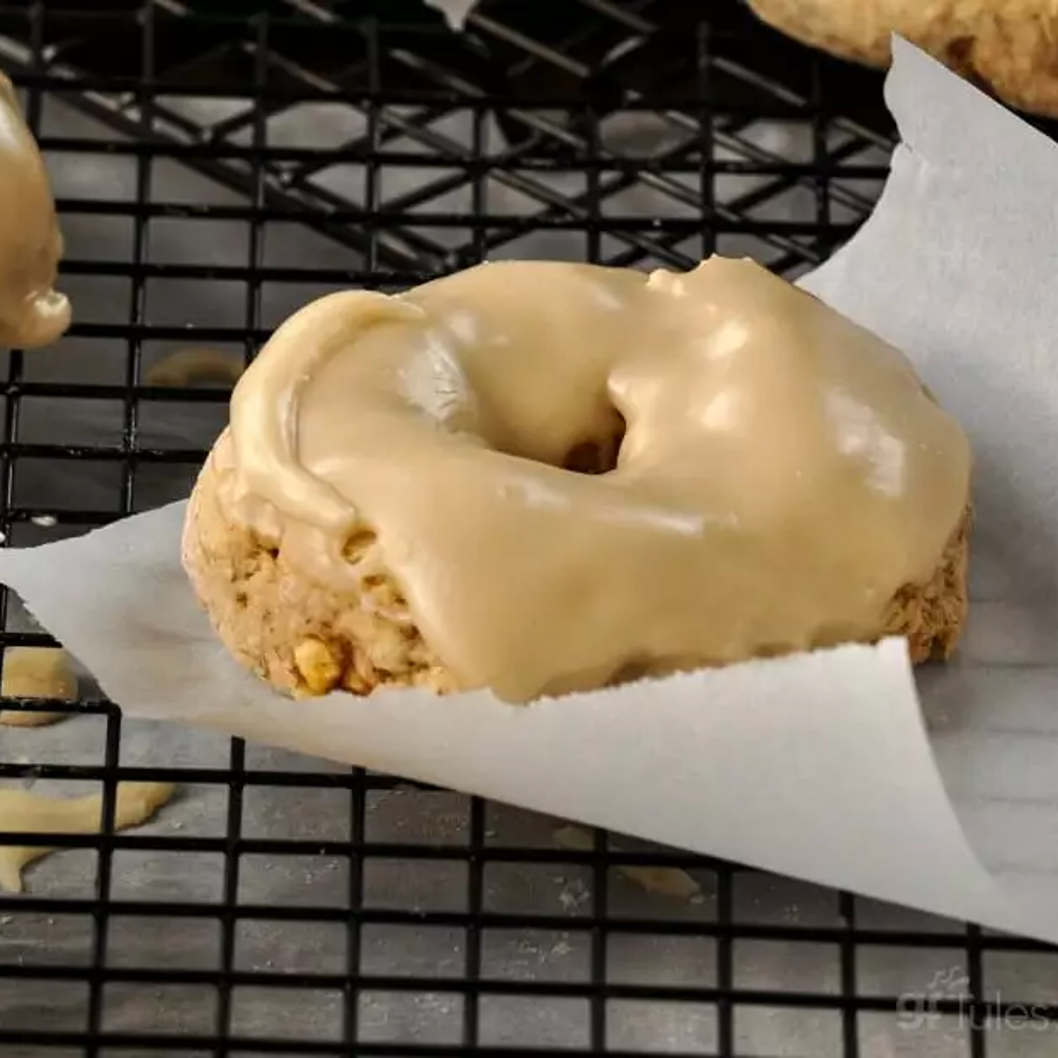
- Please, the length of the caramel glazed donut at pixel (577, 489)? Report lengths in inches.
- 3.3 inches.
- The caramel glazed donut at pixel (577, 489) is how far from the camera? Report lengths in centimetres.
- 30.7 centimetres.
